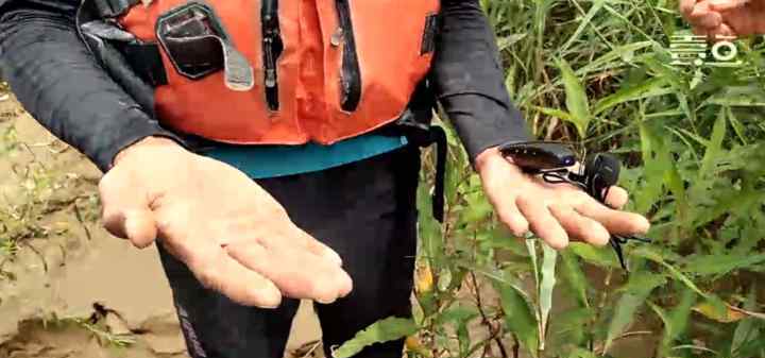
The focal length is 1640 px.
The narrow leaf at x=546, y=289 sits 1.74 metres from the camera.
In this image, the depth of pixel x=468, y=45 is roughly 1.79 metres.
Pixel x=309, y=216 is at a depth of 1.79 metres.
